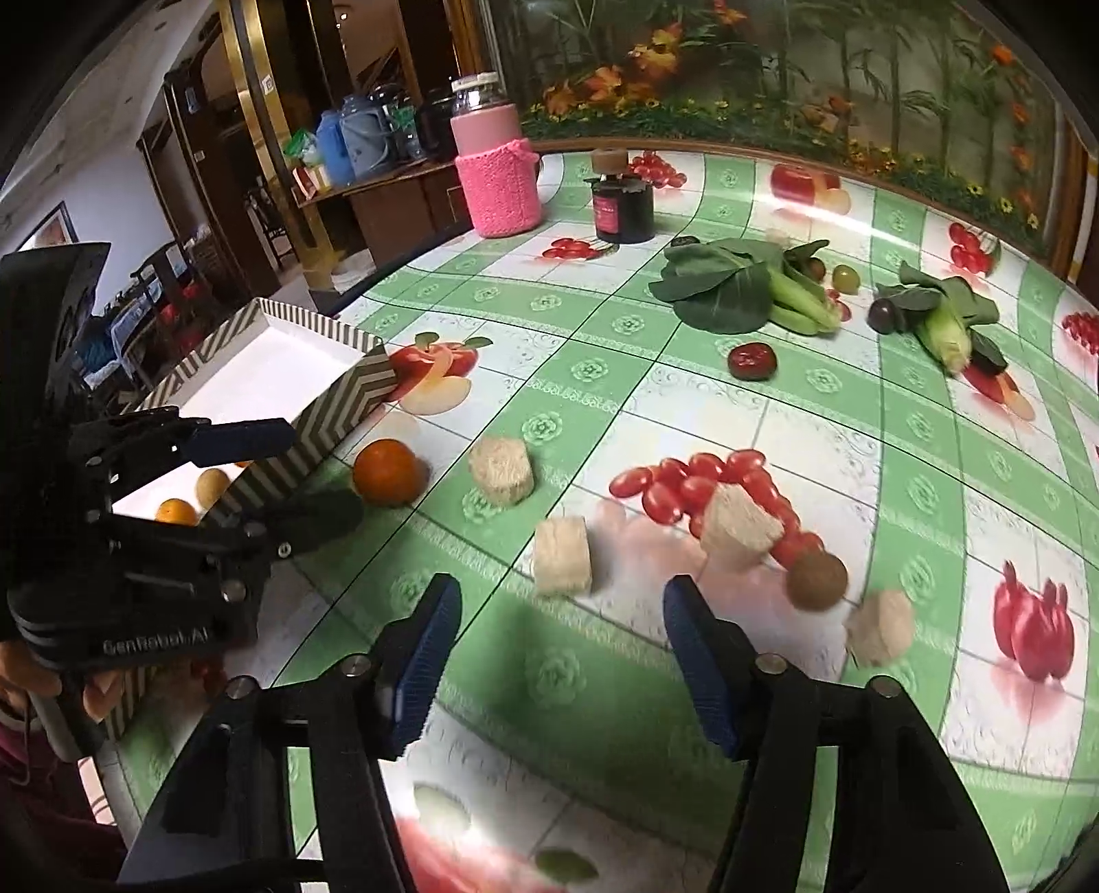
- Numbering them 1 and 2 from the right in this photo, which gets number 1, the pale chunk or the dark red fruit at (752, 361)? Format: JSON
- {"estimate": "the dark red fruit"}
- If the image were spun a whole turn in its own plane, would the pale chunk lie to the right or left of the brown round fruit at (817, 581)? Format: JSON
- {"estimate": "left"}
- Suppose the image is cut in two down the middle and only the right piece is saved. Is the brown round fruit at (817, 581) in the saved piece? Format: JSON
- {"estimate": "yes"}
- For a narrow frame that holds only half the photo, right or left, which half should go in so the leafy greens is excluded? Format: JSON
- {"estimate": "left"}
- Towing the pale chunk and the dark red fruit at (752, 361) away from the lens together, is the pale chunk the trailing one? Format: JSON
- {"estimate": "yes"}
